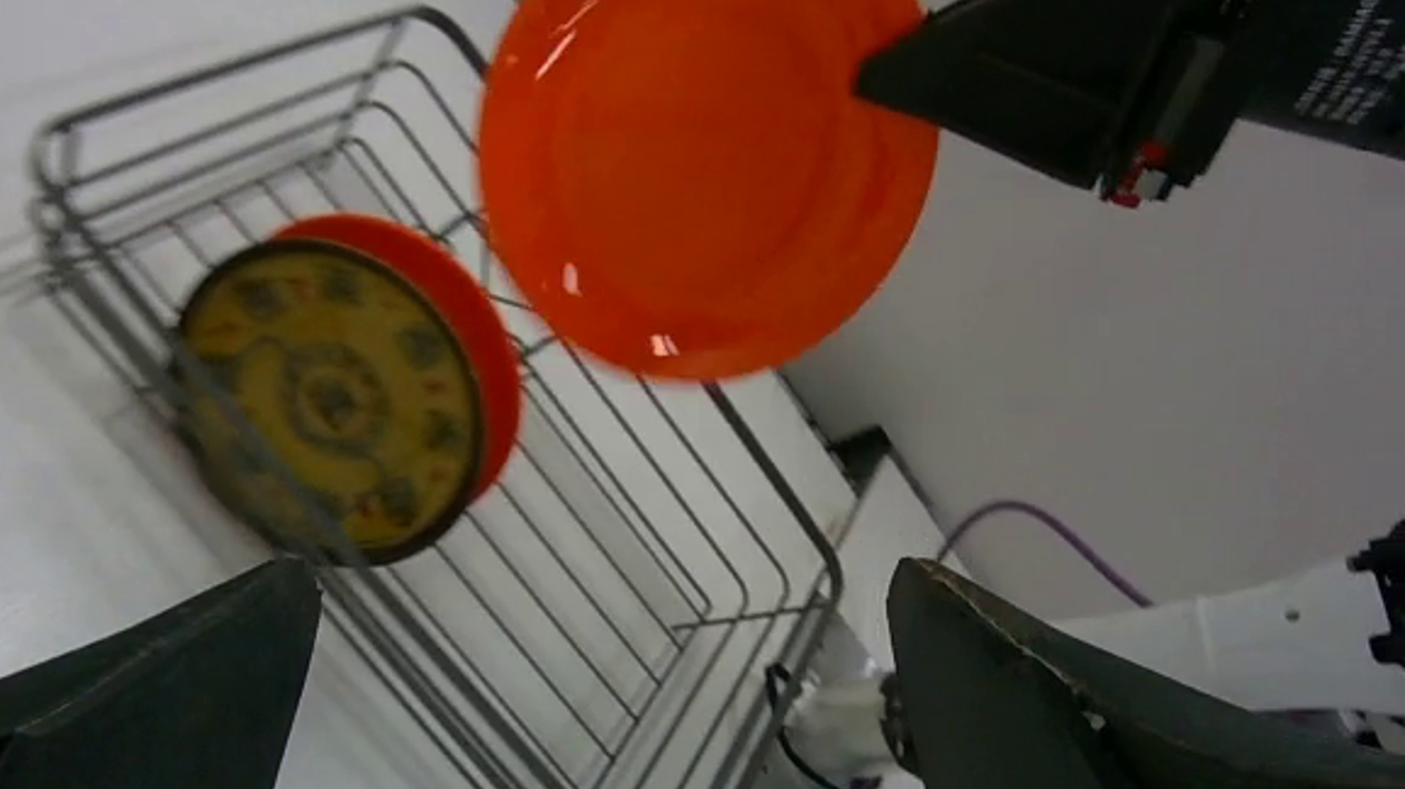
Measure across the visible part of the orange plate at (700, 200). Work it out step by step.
Physical size: about 13.7 cm
Edge pixels: (480, 130), (936, 130)
Size in the image = 936 - 480 = 456 px
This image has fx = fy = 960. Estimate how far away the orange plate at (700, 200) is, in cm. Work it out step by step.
Distance = focal length * physical size / size in the image = 960 * 13.7 / 456 = 28.8 cm
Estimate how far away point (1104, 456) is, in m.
0.80
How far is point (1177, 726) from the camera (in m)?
0.08
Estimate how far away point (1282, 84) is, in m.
0.24
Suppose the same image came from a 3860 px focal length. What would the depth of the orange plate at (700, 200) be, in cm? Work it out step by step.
Distance = focal length * physical size / size in the image = 3860 * 13.7 / 456 = 116.0 cm
